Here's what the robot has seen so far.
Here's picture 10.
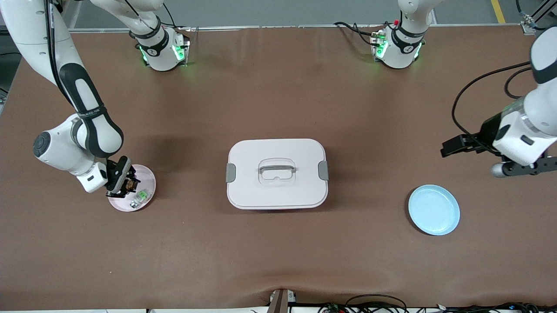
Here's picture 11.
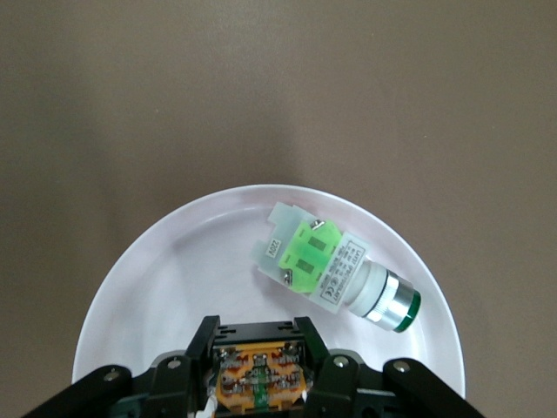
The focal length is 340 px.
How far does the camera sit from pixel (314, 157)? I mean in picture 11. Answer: 192 millimetres
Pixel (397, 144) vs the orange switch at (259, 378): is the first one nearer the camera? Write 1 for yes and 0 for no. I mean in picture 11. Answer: 0
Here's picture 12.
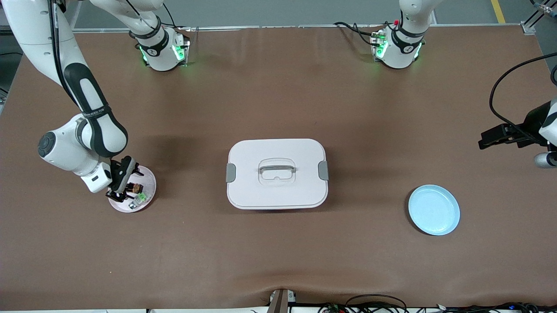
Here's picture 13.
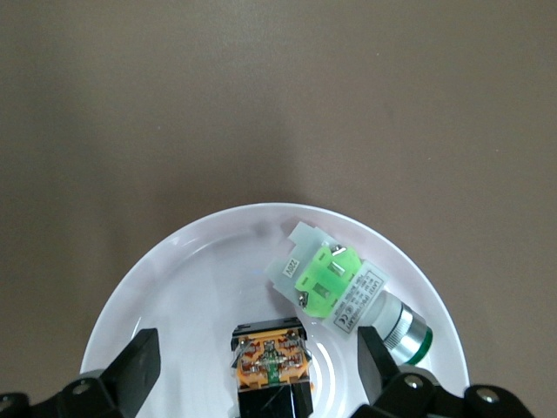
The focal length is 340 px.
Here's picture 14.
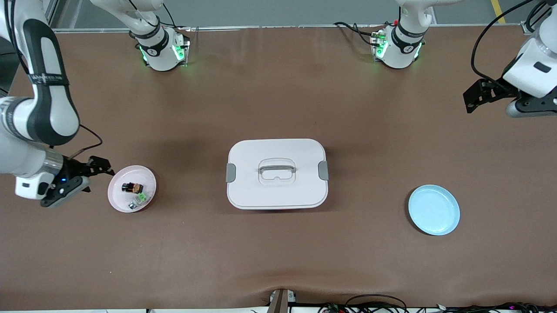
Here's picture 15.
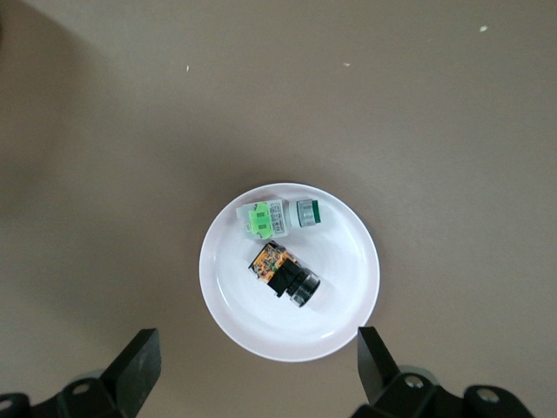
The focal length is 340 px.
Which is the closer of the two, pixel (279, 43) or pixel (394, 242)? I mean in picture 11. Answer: pixel (394, 242)
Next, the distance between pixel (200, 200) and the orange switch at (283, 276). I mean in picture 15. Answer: 123 millimetres
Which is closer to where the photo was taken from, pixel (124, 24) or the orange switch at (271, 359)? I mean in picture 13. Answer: the orange switch at (271, 359)
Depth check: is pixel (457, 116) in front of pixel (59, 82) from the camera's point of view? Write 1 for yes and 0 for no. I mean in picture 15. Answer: 1
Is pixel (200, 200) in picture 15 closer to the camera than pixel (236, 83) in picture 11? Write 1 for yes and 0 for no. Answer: 0
